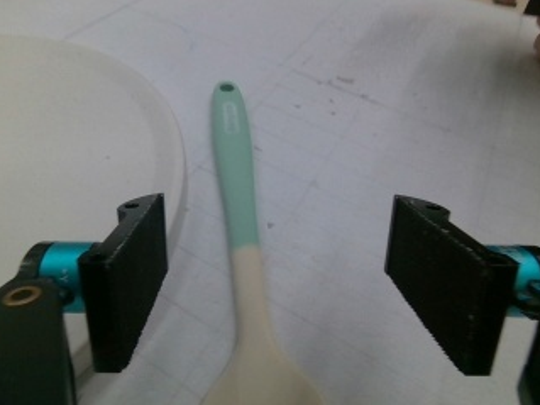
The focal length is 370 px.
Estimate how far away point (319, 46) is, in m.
0.242
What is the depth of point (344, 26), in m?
0.263
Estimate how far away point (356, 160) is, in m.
0.178
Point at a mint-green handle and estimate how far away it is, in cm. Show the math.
Position in the image: (231, 126)
Edge pixels: (217, 166), (252, 163)
Size in the image = sqrt((252 - 217)**2 + (166 - 163)**2) = 35 px
Real size ~ 1.6 cm
Depth = focal length * real size / size in the image = 370 * 1.6 / 35 = 16.9 cm
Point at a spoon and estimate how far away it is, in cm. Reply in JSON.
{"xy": [261, 380], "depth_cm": 11.3}
